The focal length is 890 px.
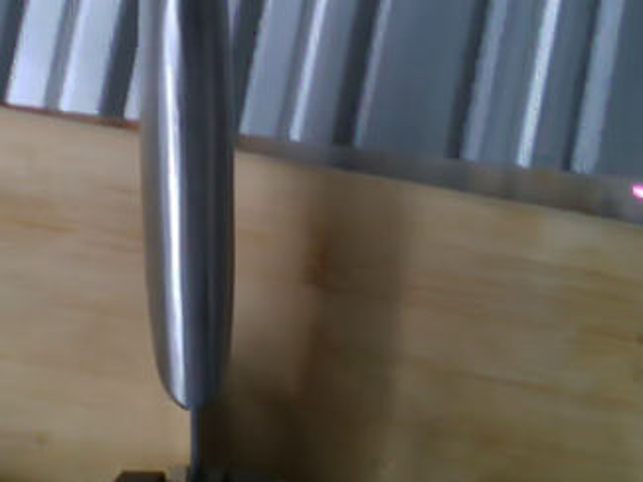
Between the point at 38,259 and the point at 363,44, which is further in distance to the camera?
the point at 363,44

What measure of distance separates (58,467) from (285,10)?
0.560ft

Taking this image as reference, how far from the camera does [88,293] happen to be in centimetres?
27.5

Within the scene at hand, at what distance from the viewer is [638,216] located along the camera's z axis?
0.329m

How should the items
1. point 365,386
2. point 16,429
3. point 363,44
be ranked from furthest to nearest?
point 363,44
point 365,386
point 16,429

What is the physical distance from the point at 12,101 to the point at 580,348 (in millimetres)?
205

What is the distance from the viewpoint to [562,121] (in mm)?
327

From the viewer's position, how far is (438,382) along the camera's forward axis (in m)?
0.296

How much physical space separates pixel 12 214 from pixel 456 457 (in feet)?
0.530

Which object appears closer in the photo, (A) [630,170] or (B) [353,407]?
(B) [353,407]

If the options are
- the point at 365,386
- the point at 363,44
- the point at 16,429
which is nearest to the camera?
the point at 16,429

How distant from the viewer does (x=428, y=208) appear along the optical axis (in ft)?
0.973

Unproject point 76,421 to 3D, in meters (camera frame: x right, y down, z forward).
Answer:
(-0.077, 0.057, 0.274)

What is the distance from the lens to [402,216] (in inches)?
11.60

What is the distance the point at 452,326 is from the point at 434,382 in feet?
0.062

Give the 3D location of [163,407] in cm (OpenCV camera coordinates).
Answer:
(-5.0, 5.3, 27.9)

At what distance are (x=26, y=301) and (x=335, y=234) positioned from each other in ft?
0.330

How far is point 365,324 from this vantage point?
11.48 inches

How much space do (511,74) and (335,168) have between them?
0.255 feet

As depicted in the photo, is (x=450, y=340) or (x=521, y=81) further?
(x=521, y=81)

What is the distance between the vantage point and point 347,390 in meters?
0.290

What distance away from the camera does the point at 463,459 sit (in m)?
0.296

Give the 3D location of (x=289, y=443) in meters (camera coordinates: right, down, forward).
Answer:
(-0.010, 0.065, 0.287)
